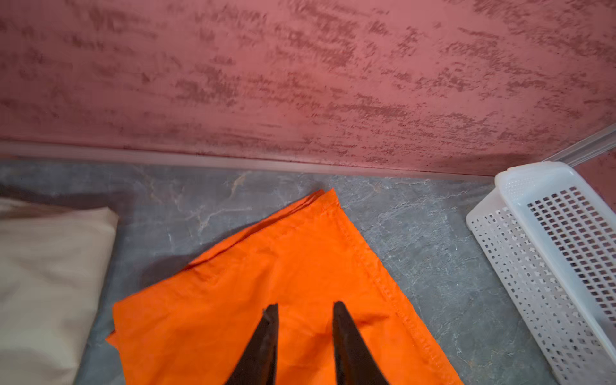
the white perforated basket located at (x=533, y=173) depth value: 400 mm
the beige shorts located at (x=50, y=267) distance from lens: 201 mm
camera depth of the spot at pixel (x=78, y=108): 263 mm
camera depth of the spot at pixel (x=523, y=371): 327 mm
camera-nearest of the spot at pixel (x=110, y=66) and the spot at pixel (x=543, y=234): the spot at pixel (x=110, y=66)
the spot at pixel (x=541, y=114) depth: 372 mm
